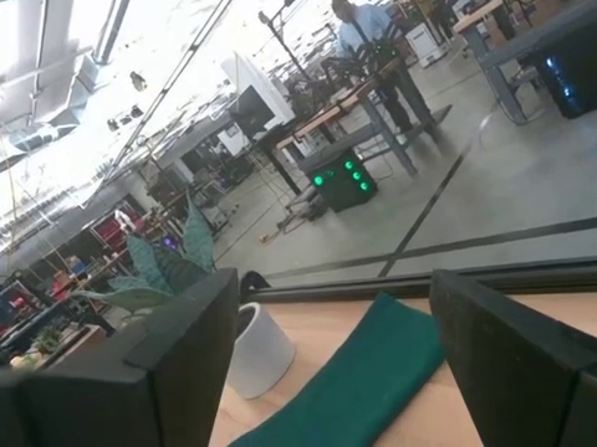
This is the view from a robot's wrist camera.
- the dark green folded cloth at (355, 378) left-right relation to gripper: right
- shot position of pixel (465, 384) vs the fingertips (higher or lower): lower
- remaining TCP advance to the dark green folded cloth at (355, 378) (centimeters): 20.3
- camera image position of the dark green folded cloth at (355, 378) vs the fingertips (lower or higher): lower
